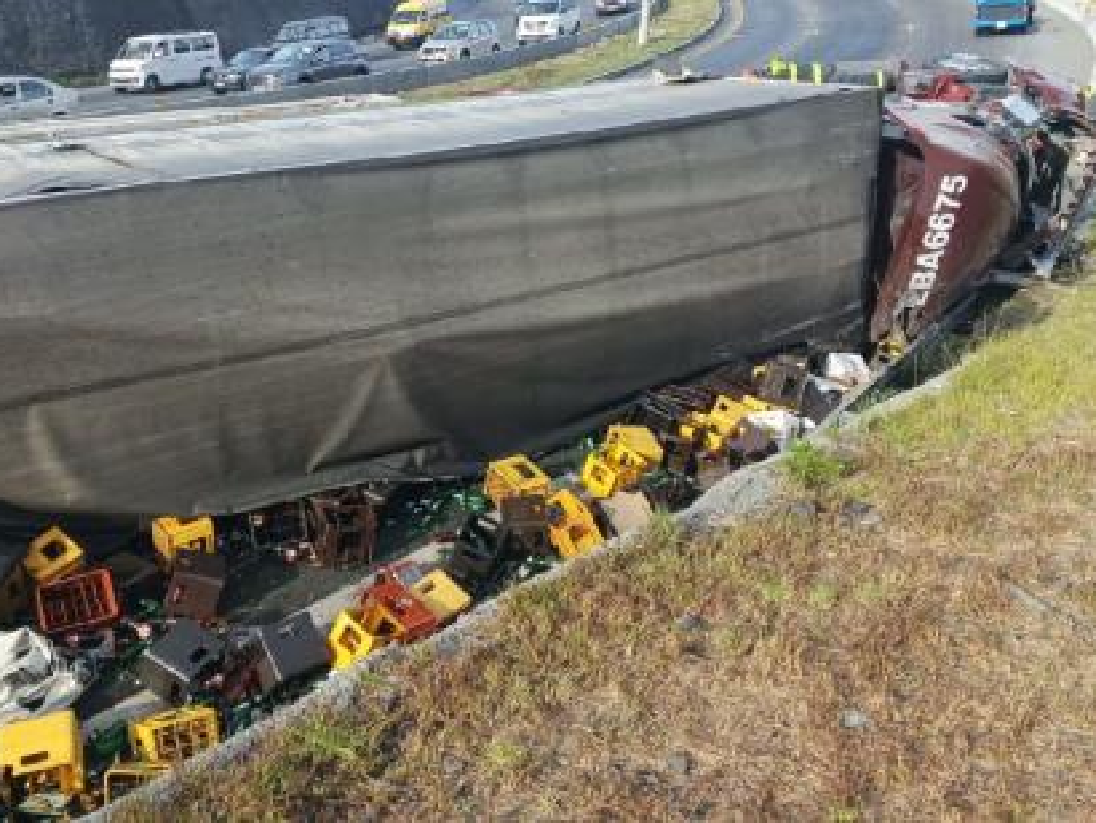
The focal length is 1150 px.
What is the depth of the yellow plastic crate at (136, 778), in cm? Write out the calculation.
Opposite edges: (103, 801), (169, 764)
Real size ≈ 33.6 cm
Size in pixels = √((169 − 103)² + (801 − 764)²) = 76 px
Distance = focal length × real size ÷ size in pixels = 1150 × 33.6 ÷ 76 = 508.4 cm
